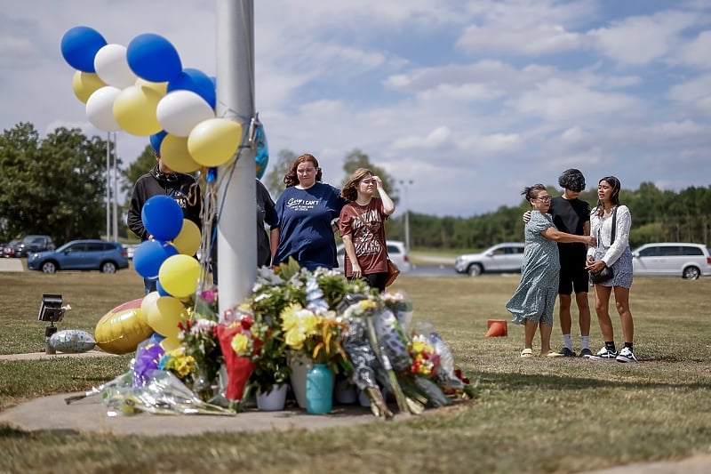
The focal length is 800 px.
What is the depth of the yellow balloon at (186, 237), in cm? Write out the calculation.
Endpoints: (195, 224), (180, 254)
Actual size: about 27.0 cm
Apparent size = sqrt((195 - 180)^2 + (254 - 224)^2) = 34 px
Depth = focal length * actual size / apparent size = 800 * 27.0 / 34 = 635.3 cm
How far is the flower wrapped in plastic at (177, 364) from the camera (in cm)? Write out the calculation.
Endpoints: (162, 356), (194, 372)
Actual size: about 25.1 cm
Apparent size = sqrt((194 - 162)^2 + (372 - 356)^2) = 36 px
Depth = focal length * actual size / apparent size = 800 * 25.1 / 36 = 557.8 cm
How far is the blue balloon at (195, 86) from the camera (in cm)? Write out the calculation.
Endpoints: (167, 83), (215, 100)
Actual size: about 36.5 cm
Apparent size = sqrt((215 - 167)^2 + (100 - 83)^2) = 51 px
Depth = focal length * actual size / apparent size = 800 * 36.5 / 51 = 572.5 cm
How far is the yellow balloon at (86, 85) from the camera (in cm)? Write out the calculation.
Endpoints: (74, 93), (96, 74)
Actual size: about 22.3 cm
Apparent size = sqrt((96 - 74)^2 + (93 - 74)^2) = 29 px
Depth = focal length * actual size / apparent size = 800 * 22.3 / 29 = 615.2 cm
